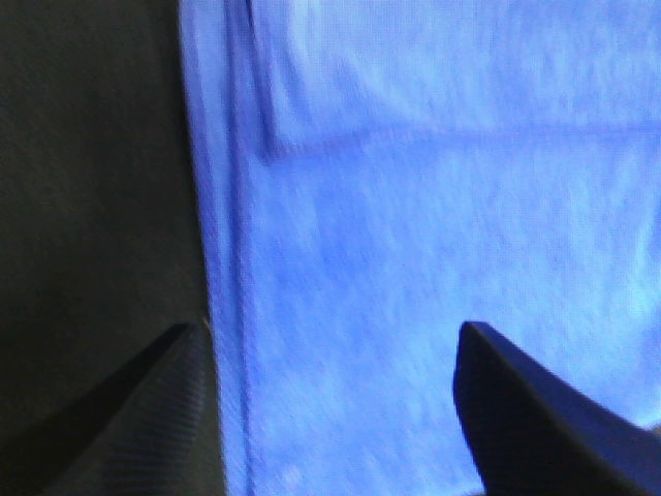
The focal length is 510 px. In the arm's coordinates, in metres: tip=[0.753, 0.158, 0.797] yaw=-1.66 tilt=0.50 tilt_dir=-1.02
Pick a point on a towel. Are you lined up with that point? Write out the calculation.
Towel: at (413, 258)
Spot straight below the gripper: (252, 303)
Error right in the picture ≈ 0.066 m
Error up in the picture ≈ 0.013 m
Picture right, in the arm's axes = (cos(yaw), sin(yaw)) = (cos(-1.66), sin(-1.66)) = (-0.089, -0.996)
Picture up, in the arm's axes = (-sin(yaw), cos(yaw)) = (0.996, -0.089)
Move = error right · picture right + error up · picture up = 0.066 · (-0.089, -0.996) + 0.013 · (0.996, -0.089) = (0.007, -0.067) m
New position = tip + move = (0.753, 0.158) + (0.007, -0.067) = (0.760, 0.091) m
Length of the move = √(0.007² + (-0.067)²) = 0.067 m
Lined up (within 0.02 m)? 0.067 ≥ 0.02, so no
